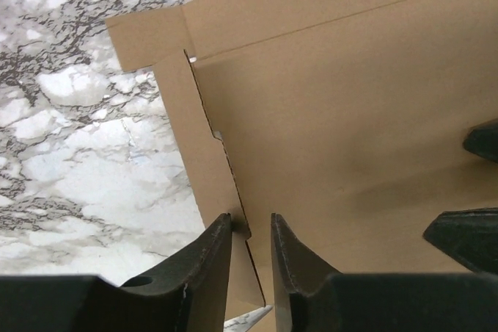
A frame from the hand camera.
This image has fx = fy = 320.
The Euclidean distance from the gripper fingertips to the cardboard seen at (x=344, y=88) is 9.3 cm.
